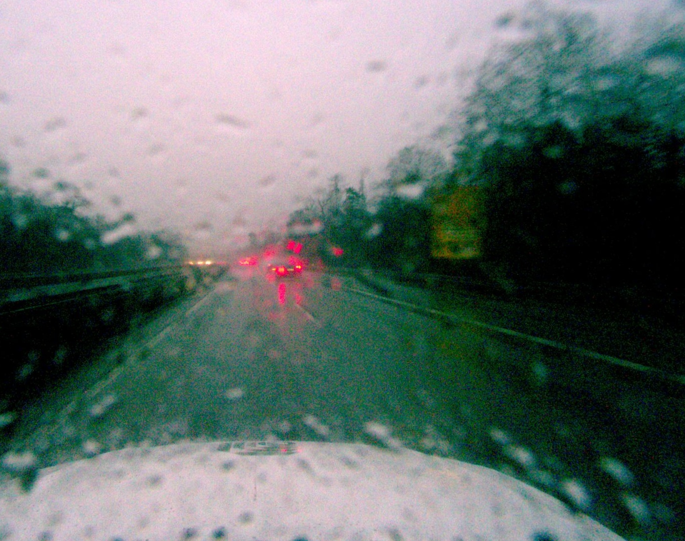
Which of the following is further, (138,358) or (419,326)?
(419,326)

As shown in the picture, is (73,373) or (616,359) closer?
(73,373)

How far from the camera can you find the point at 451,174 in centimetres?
2788

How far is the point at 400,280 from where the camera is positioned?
93.0 ft

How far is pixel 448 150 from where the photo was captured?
2599 centimetres

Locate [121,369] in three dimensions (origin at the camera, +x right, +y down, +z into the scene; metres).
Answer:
(-3.12, 1.39, 6.37)

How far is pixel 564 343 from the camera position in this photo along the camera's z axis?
941 centimetres

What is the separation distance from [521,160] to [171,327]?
882 inches

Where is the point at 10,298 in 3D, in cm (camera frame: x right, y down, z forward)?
(-573, 50, 742)

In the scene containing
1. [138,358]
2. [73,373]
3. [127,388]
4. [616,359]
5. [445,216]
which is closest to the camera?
[127,388]

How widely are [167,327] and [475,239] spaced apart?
21.2 metres

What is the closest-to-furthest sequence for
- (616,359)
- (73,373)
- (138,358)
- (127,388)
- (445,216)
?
(127,388) < (73,373) < (138,358) < (616,359) < (445,216)

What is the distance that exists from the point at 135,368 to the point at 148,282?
12249 millimetres

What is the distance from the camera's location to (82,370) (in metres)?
6.29

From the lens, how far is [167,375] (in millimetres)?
6293

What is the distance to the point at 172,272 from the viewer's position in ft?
79.8

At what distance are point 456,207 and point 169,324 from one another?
20603 mm

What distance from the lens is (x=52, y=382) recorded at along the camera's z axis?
18.1 feet

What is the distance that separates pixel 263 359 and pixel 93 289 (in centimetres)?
670

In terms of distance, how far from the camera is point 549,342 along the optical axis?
9552mm

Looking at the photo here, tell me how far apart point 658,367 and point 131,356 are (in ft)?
24.8

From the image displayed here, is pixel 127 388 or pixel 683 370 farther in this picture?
pixel 683 370

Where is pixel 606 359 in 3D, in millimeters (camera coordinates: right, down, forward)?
(3871, 1309, 8211)
